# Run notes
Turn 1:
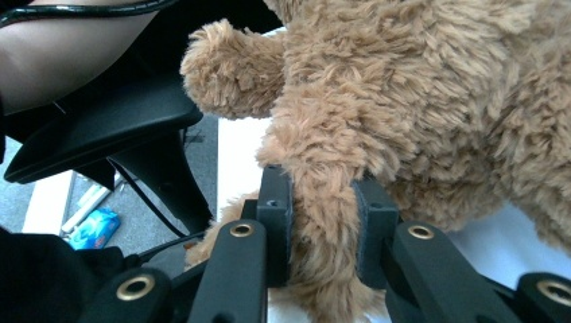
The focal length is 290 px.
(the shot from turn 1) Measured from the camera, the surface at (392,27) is 9.1 cm away.
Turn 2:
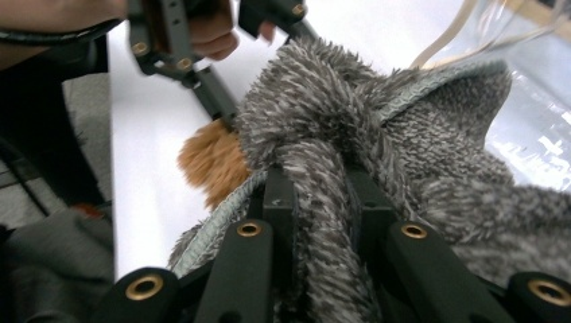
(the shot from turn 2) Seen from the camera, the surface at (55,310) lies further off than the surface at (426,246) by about 17.7 cm.
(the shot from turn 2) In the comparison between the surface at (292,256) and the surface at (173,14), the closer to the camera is the surface at (292,256).
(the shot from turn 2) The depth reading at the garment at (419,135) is 11.0 cm.
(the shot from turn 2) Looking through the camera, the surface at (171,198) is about 23.7 cm away.
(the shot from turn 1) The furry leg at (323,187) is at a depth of 8.6 cm.
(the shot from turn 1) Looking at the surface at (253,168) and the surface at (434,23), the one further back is the surface at (253,168).
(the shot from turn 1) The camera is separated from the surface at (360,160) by 8.8 cm.
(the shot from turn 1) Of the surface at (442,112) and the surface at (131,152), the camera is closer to the surface at (442,112).
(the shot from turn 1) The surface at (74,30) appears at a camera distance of 27.2 cm.
